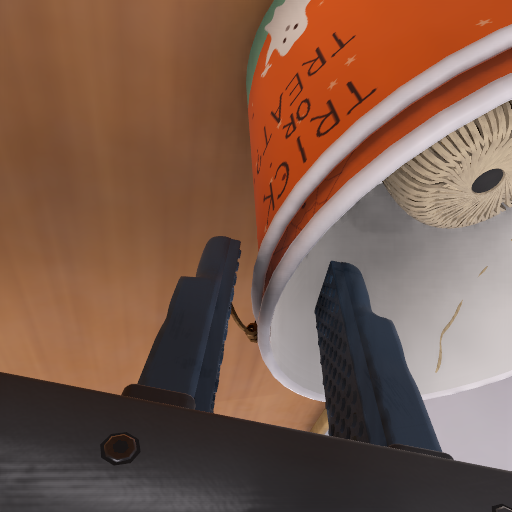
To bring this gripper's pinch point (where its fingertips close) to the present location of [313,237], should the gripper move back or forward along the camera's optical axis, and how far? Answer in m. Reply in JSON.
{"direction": "back", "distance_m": 0.039}

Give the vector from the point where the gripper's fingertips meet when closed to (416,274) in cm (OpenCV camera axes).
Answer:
(8.2, 0.4, 10.5)

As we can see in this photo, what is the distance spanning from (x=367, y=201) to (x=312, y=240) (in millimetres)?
182

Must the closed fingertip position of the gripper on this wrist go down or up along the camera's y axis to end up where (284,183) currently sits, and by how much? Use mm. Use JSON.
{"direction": "up", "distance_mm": 29}

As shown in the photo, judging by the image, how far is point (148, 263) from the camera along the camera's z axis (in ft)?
1.103

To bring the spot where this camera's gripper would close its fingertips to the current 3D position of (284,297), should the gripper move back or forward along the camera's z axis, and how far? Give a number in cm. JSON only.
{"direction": "forward", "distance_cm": 5.1}

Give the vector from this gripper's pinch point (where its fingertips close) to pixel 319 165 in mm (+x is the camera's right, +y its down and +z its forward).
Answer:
(9, -30, -35)

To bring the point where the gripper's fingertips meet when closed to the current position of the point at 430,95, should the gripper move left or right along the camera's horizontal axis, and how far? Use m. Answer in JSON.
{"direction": "right", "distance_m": 0.033}

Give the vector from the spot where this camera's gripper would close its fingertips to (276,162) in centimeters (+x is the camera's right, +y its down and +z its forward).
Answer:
(-0.1, -3.7, -0.1)

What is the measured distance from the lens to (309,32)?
0.546 feet

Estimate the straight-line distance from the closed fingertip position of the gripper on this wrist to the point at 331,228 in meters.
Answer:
0.123

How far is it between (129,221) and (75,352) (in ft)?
0.553

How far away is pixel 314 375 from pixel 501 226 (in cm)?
13.4

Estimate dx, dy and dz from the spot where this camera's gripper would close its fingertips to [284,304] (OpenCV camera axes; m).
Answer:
(0.005, 0.015, 0.048)

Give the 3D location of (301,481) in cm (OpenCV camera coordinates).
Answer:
(0.6, 2.8, 5.8)

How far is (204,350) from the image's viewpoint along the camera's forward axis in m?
0.095

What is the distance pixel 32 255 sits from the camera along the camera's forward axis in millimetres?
307

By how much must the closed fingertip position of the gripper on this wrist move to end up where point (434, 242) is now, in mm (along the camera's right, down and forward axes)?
(94, -14, 111)

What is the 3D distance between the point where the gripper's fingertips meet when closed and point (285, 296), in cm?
5.4

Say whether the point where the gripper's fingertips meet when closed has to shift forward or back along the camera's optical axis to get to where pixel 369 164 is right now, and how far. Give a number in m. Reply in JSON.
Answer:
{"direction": "back", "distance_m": 0.049}
